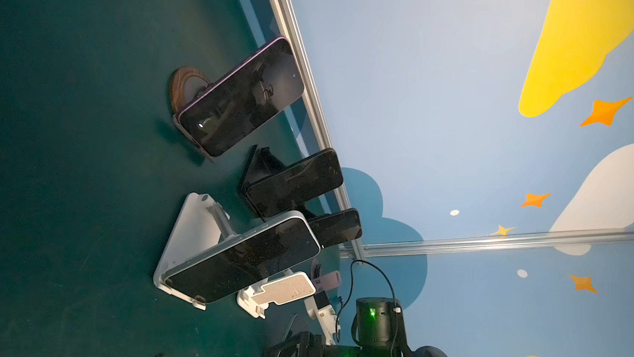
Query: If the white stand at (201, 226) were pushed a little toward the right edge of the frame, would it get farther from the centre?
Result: no
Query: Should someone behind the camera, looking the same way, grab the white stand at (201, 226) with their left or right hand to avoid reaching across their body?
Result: left
